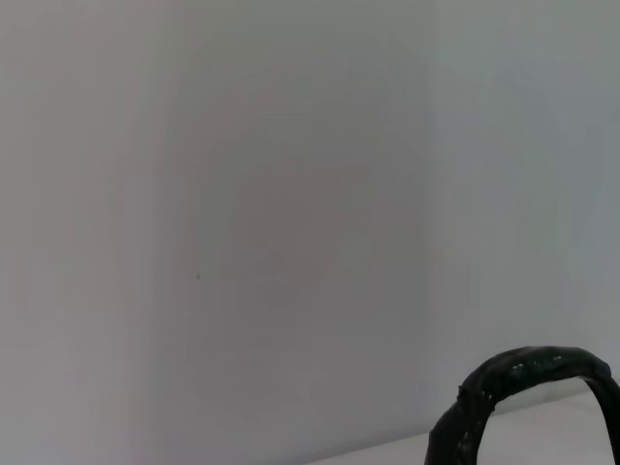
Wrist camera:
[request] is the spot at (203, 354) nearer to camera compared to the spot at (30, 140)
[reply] nope
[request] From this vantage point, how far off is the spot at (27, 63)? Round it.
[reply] The distance from the camera to the spot at (27, 63) is 37 cm.
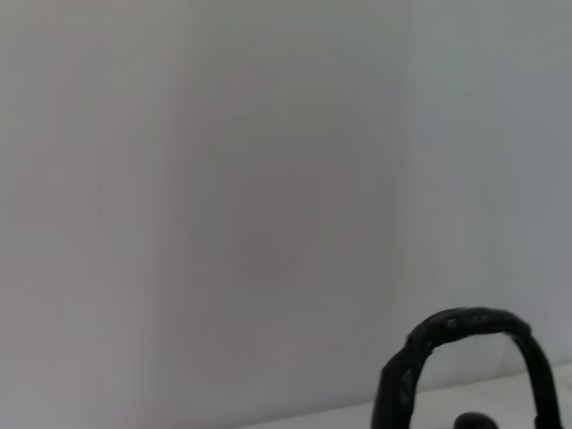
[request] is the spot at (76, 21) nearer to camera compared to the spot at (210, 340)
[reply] yep
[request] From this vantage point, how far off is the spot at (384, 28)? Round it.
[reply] The distance from the camera to the spot at (384, 28) is 55 cm.
